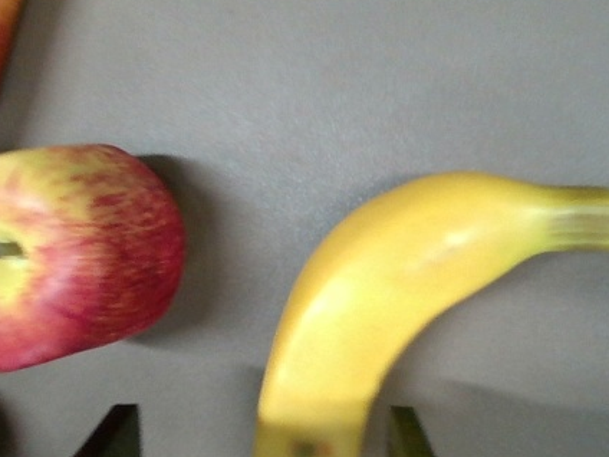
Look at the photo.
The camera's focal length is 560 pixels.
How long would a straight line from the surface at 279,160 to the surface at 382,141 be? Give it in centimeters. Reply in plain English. roughly 3.6 centimeters
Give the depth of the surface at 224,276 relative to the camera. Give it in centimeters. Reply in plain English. It's roughly 20.0 centimeters from the lens.
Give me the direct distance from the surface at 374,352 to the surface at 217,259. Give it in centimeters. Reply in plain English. Approximately 7.4 centimeters.
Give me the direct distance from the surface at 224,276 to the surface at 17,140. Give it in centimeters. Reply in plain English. About 10.4 centimeters, straight-line.
